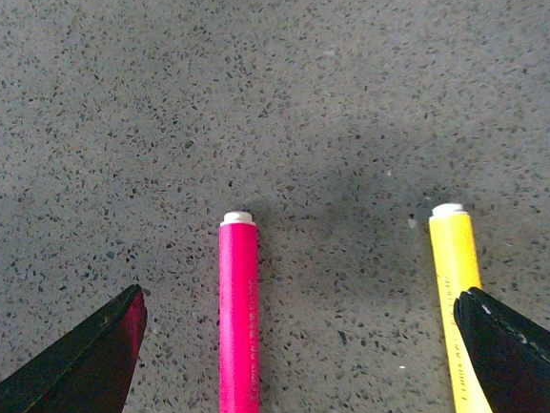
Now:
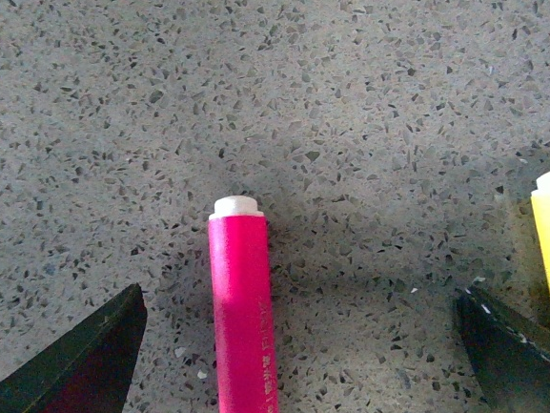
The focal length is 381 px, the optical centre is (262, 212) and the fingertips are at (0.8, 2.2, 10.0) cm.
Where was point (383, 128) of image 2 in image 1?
[337, 172]
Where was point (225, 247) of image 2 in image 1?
[229, 245]
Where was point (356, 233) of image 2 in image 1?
[316, 240]
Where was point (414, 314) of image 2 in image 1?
[351, 295]
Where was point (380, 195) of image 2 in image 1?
[333, 216]
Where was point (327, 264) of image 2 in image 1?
[296, 260]
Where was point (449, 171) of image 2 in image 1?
[379, 202]
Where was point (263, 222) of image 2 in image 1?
[255, 229]
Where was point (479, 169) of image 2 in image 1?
[399, 202]
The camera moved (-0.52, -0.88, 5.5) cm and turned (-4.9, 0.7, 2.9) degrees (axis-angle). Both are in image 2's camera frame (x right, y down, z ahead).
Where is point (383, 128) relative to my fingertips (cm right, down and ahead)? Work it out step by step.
Same point in image 1: (337, 172)
Lens distortion: small
Corrected for the turn = (337, 172) rotated by (4.9, -0.7, -2.9) degrees = (330, 135)
Shift in x = 330 - 383 = -53 px
Pixels from centre = 330 - 262 = 68 px
Depth = (focal length * move right - pixels from centre * move ahead) / shift = (381 * (-0.52) - 68 * 5.5) / (-53) = (-198.12 - 374) / (-53) = -572.12 / (-53) = 10.8 cm
Right of the camera = (x - centre x) * depth / focal length = (383 - 262) * 10.8 / 381 = 3.4 cm
Down from the camera = (y - centre y) * depth / focal length = (128 - 212) * 10.8 / 381 = -2.4 cm
From the fingertips = (right, down, depth) - fingertips = (3.4, -2.4, 10.8) - (0.8, 2.2, 10.0) = (2.6, -4.6, 0.8) cm
Would the fingertips close on that exact spot? no
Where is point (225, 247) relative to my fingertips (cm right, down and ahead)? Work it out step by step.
Same point in image 1: (229, 245)
Lens distortion: small
Corrected for the turn = (229, 245) rotated by (4.9, -0.7, -2.9) degrees = (225, 214)
Shift in y = 214 - 247 = -33 px
Pixels from centre = 214 - 212 = 2 px
Depth = (focal length * move down - pixels from centre * move ahead) / shift = (381 * (-0.88) - 2 * 5.5) / (-33) = (-335.28 - 11) / (-33) = -346.28 / (-33) = 10.5 cm
Right of the camera = (x - centre x) * depth / focal length = (225 - 262) * 10.5 / 381 = -1.0 cm
Down from the camera = (y - centre y) * depth / focal length = (247 - 212) * 10.5 / 381 = 1.0 cm
From the fingertips = (right, down, depth) - fingertips = (-1.0, 1.0, 10.5) - (0.8, 2.2, 10.0) = (-1.8, -1.2, 0.5) cm
Would the fingertips close on that exact spot? maybe
